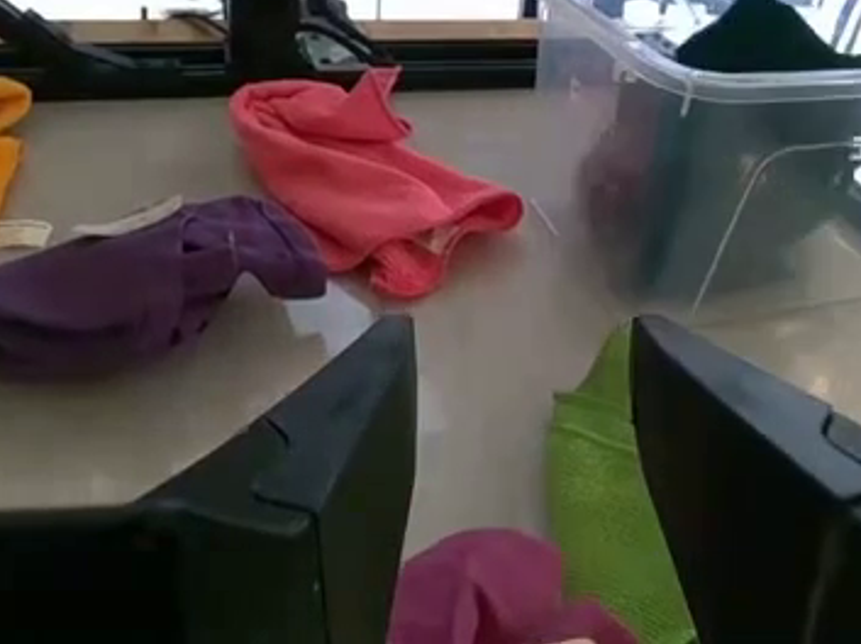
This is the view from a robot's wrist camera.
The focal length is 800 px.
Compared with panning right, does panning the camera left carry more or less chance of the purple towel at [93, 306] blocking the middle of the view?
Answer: More.
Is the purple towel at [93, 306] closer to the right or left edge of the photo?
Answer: Left.
